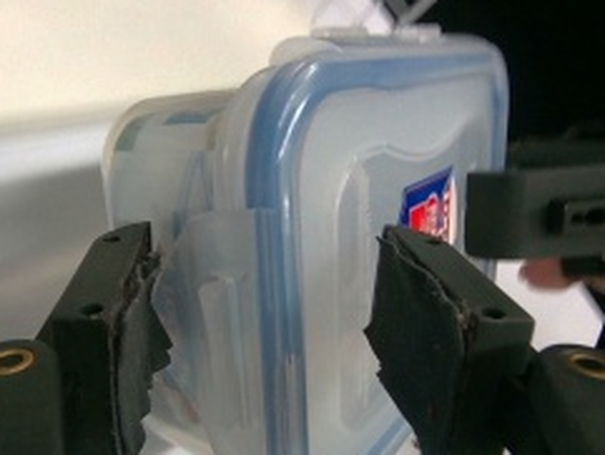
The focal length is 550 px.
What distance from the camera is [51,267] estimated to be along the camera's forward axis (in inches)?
6.93

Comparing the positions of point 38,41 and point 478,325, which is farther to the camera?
point 38,41

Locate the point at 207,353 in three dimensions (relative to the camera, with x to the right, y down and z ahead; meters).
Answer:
(-0.018, 0.023, 0.098)

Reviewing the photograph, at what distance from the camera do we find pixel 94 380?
7.0 cm

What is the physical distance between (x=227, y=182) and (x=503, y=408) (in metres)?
0.05

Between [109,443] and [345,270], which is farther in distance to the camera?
[345,270]

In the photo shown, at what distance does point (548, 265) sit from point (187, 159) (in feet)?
0.54

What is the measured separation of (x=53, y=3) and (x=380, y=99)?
0.582 feet

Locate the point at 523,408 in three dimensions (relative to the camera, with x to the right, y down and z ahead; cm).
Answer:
(2.8, 2.3, 7.4)

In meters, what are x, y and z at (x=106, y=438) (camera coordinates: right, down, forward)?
(-0.027, 0.030, 0.072)

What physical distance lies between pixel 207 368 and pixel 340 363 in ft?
0.10

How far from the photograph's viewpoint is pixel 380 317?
103 mm

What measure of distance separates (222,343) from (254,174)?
0.03 meters

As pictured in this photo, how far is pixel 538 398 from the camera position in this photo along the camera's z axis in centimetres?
7.1

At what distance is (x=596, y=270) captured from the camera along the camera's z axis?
0.21 meters

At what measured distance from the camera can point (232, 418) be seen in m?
0.10

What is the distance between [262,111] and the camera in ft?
0.28

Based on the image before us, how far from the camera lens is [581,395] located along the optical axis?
0.218 feet

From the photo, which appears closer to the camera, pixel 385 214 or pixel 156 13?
pixel 385 214

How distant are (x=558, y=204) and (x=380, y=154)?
55 millimetres

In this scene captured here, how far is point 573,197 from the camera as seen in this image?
0.15 meters

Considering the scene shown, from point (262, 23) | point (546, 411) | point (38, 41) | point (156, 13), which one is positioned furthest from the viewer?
point (262, 23)

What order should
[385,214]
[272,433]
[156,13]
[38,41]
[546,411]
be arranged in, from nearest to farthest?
[546,411] < [272,433] < [385,214] < [38,41] < [156,13]
